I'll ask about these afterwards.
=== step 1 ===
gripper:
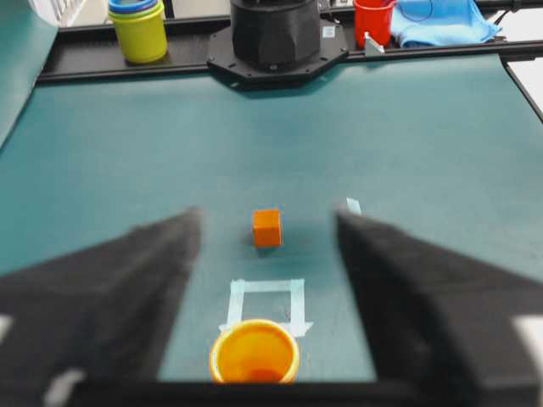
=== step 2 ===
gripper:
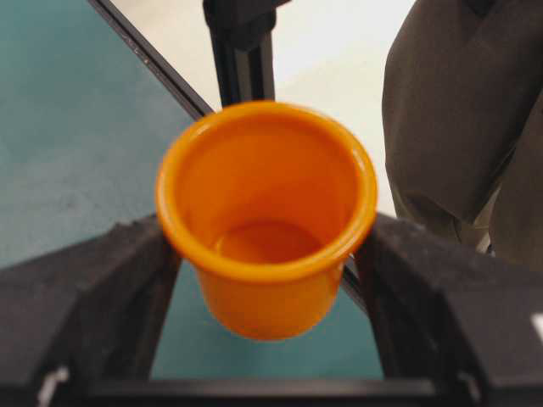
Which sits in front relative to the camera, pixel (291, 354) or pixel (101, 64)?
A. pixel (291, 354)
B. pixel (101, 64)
A.
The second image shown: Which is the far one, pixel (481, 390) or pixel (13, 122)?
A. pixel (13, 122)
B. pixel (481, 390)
A.
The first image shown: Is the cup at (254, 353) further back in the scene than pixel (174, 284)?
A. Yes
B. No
A.
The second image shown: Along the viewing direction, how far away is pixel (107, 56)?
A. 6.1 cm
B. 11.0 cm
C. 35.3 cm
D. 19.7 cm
C.
